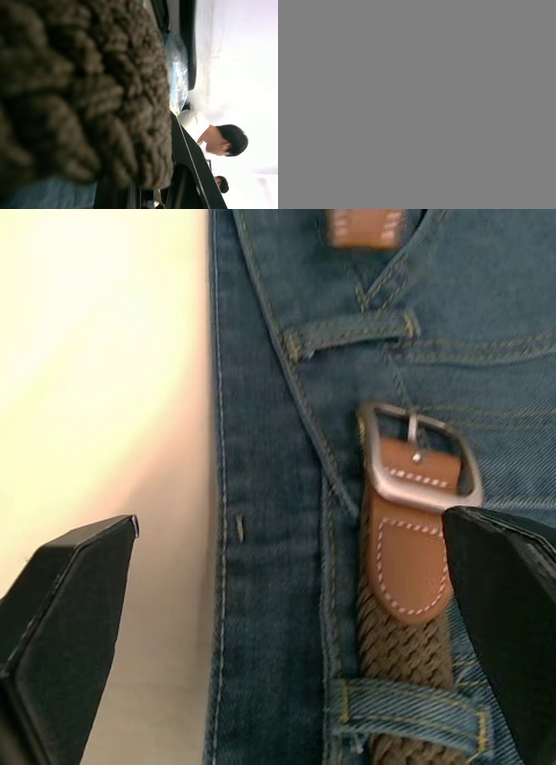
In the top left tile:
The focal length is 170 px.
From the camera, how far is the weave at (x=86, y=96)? 5 centimetres.
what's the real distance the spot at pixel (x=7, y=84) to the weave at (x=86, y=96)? 2 centimetres.
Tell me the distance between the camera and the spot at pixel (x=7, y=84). 4 centimetres.
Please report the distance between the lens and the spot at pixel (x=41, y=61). 4 centimetres.
